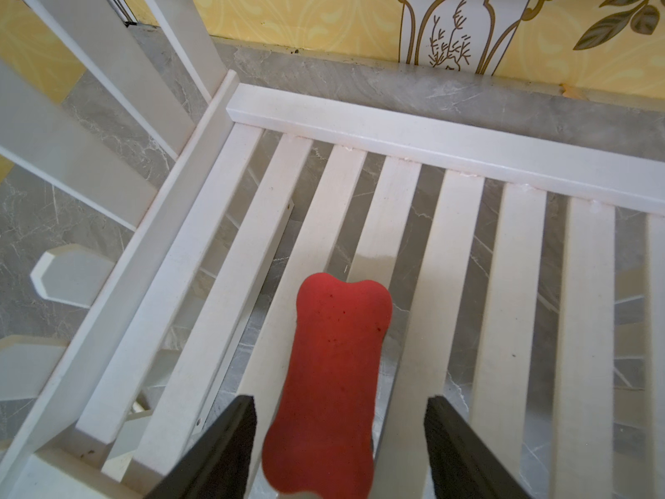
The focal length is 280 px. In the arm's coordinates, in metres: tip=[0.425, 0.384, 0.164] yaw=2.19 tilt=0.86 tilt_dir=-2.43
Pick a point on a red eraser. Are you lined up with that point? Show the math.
Red eraser: pixel (316, 448)
Spot straight below the gripper: (336, 410)
Gap right in the picture ≈ -0.007 m
Gap up in the picture ≈ -0.010 m
Picture right, in the arm's axes = (cos(yaw), sin(yaw)) = (cos(2.19), sin(2.19)) = (-0.580, 0.814)
Picture up, in the arm's axes = (-sin(yaw), cos(yaw)) = (-0.814, -0.580)
Move = gap right × picture right + gap up × picture up = -0.007 × (-0.580, 0.814) + (-0.010) × (-0.814, -0.580) = (0.012, 0.000) m
Target = tip + move = (0.425, 0.384) + (0.012, 0.000) = (0.437, 0.384) m
Length of the move = √(0.012² + 0.000²) = 0.012 m
Lined up (within 0.02 m)? 0.012 < 0.02, so yes
